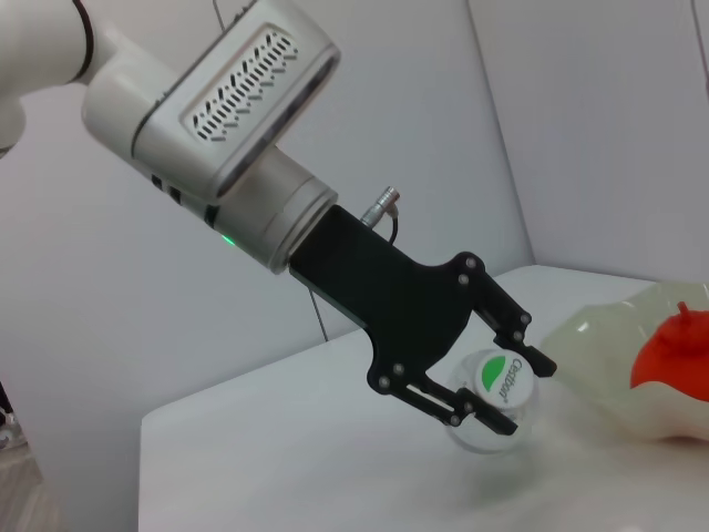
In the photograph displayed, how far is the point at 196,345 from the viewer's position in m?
0.875

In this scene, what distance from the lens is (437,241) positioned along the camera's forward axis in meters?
0.968

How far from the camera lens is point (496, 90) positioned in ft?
3.095

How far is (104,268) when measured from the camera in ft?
2.732

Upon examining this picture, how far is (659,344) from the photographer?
0.459 m

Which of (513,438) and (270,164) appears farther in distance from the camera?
(513,438)

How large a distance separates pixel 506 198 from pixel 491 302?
0.620 metres

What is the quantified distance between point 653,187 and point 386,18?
41.8 centimetres

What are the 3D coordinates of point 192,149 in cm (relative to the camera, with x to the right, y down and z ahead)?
(-8.0, -5.6, 31.8)

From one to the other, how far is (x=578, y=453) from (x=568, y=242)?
1.593ft

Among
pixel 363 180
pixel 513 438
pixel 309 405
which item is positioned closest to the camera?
pixel 513 438

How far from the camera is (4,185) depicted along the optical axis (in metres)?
0.789

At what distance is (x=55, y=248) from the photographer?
32.01 inches

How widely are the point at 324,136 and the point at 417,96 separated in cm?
14.6

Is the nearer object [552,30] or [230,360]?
[552,30]

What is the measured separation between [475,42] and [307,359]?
1.643 feet

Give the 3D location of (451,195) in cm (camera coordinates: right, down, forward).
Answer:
(12.9, -10.4, 96.8)

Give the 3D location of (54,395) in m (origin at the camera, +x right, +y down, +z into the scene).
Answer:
(-0.376, 0.156, 0.829)

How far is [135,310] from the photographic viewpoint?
84.8 centimetres

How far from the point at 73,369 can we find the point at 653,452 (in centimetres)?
67.0

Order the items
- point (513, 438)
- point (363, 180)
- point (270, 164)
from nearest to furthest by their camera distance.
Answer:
point (270, 164)
point (513, 438)
point (363, 180)

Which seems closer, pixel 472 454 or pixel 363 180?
pixel 472 454

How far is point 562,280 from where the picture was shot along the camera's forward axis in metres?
0.875
